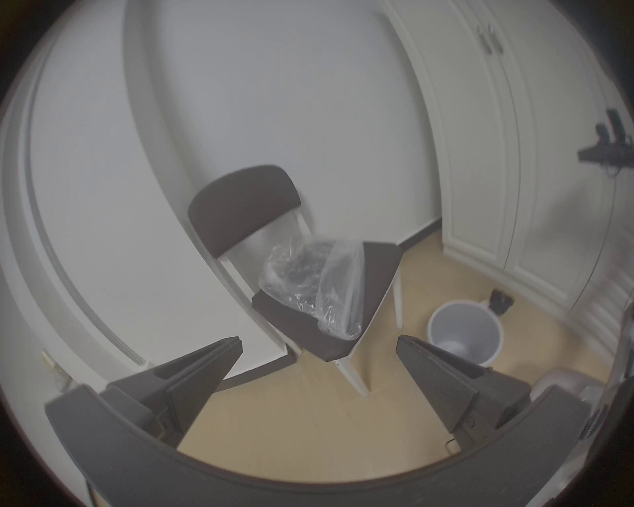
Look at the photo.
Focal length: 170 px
Tell me the distance from the viewpoint to pixel (186, 163). The depth is 523 mm.
What distance is pixel (322, 303) from the camera at? Close to 316 mm.
Along the viewing direction, how far away is pixel (227, 110)? Close to 500 mm.
Is pixel (381, 191) farther from the camera than pixel (296, 203)? Reply YES or NO. YES
Could you estimate how far pixel (256, 341) is from the camera? Around 603 mm.
